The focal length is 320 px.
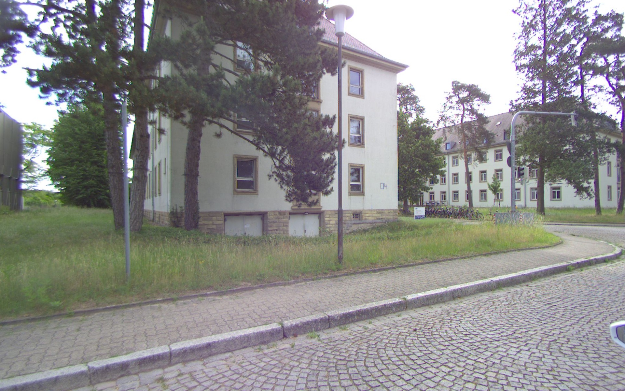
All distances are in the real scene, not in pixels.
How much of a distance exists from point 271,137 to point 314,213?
11723 mm

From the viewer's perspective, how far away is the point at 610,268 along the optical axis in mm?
7392

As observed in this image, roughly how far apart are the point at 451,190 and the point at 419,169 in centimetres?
3306

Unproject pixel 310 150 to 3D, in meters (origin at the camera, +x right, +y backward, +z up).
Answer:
(-0.15, -10.30, 1.47)

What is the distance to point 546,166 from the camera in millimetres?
27031

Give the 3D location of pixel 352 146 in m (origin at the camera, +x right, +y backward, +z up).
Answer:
(2.70, -23.41, 3.62)

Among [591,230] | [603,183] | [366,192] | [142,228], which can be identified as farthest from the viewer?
[603,183]

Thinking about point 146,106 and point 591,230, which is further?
point 591,230

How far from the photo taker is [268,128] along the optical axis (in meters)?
11.1

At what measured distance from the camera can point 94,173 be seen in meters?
42.1

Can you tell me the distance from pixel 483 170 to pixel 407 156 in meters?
32.5

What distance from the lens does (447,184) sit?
221ft

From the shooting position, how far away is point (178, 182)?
17.2m

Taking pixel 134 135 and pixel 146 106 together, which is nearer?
pixel 146 106

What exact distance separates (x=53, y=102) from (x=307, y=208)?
1465cm

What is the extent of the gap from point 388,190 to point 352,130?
5489 mm

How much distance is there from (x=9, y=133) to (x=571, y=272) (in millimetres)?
45595

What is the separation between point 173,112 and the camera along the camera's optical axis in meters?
8.83

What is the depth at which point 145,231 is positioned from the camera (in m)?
10.7

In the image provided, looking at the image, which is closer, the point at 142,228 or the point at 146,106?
the point at 146,106

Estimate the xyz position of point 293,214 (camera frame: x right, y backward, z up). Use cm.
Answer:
(-145, -2125, -105)

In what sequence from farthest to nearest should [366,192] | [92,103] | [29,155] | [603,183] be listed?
1. [29,155]
2. [603,183]
3. [366,192]
4. [92,103]

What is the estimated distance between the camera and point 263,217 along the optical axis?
1997 cm
